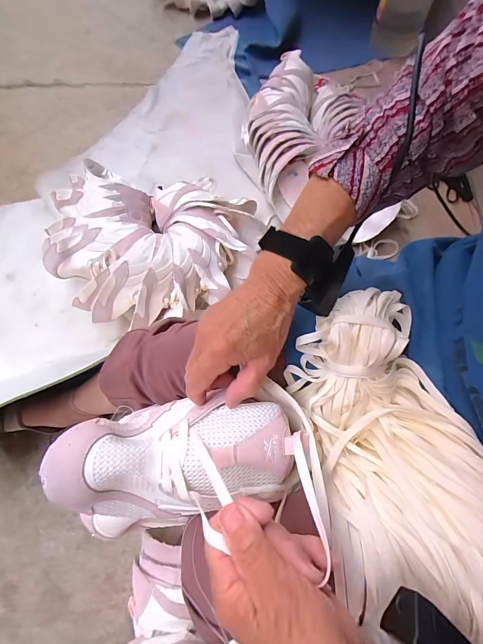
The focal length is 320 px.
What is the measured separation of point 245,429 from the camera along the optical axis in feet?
0.908

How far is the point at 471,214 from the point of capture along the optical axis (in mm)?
742

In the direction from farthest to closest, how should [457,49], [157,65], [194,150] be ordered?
[157,65]
[194,150]
[457,49]

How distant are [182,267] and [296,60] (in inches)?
27.15

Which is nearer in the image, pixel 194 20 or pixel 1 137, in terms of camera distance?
pixel 1 137

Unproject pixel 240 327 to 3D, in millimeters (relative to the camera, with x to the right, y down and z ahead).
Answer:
(-1, 5, 261)

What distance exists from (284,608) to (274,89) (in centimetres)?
102.5

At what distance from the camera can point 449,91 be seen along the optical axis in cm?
23.1

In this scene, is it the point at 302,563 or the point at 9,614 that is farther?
the point at 9,614

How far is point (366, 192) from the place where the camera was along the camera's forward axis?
26.4 cm

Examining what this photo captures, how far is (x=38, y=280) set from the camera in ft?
2.610

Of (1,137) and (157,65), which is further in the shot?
(157,65)

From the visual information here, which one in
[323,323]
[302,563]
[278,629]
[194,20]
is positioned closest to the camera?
[278,629]

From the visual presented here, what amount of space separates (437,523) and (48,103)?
1.457 meters

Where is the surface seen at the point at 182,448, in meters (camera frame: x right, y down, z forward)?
(-0.050, 0.107, 0.271)

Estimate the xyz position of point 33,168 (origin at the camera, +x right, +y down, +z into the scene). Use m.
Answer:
(-0.633, -0.466, 0.971)

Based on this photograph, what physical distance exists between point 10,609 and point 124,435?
585 millimetres

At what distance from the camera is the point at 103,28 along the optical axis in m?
1.190

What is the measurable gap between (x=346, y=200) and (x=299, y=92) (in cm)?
78.7

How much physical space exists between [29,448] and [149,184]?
0.711m

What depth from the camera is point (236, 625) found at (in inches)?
6.73

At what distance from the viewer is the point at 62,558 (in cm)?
59.7

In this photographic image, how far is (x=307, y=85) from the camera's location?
0.869 m
